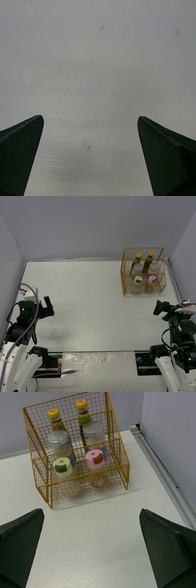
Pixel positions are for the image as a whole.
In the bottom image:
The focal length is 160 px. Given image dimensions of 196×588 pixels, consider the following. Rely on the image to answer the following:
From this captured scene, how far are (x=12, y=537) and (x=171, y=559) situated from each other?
0.300 ft

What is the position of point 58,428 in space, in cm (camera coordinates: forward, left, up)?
(45.7, 11.4, 17.8)

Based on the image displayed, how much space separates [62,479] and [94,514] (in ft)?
0.456

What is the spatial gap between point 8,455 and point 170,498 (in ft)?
2.330

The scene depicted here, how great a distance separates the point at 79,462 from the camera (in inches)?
23.98

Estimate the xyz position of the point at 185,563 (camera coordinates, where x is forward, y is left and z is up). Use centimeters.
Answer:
(7.6, -4.0, -3.4)

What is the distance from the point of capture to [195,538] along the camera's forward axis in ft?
0.257

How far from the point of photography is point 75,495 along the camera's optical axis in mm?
527

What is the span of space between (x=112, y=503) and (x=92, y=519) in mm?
78

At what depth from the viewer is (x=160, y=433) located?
0.589 metres

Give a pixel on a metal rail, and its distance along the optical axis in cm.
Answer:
[169, 486], 52.9 cm

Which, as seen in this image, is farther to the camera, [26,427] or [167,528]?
[26,427]

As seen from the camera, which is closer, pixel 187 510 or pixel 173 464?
pixel 187 510

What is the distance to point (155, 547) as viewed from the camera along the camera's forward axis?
0.113 metres

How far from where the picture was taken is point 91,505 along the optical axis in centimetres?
49.9

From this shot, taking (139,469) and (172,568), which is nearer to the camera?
(172,568)

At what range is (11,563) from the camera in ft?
0.301

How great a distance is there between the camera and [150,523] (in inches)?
4.76
